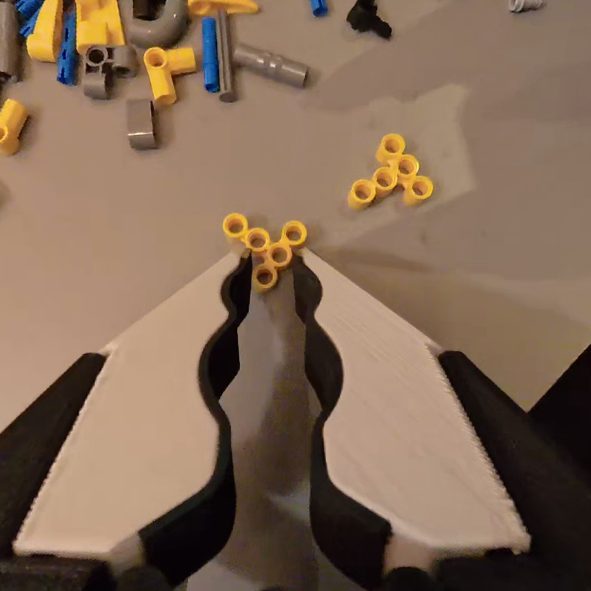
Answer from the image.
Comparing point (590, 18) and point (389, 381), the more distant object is point (590, 18).
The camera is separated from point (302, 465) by 152 millimeters.
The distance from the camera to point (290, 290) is 160 millimeters.
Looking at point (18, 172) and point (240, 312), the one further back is point (18, 172).
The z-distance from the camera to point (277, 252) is 158 millimeters.
